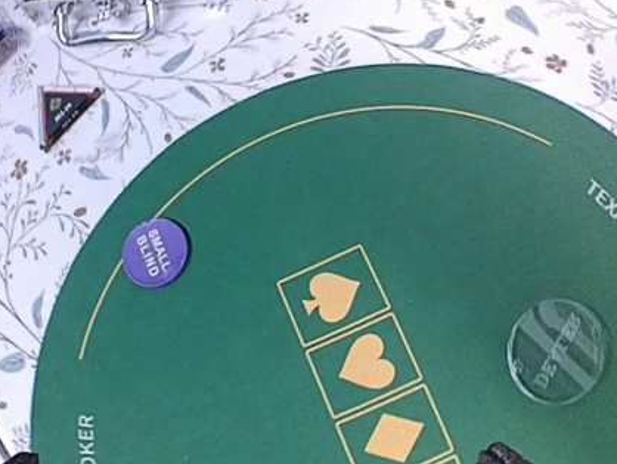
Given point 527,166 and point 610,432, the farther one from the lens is point 527,166.
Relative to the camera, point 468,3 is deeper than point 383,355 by seven centimetres.
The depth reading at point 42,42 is forty-one centimetres.
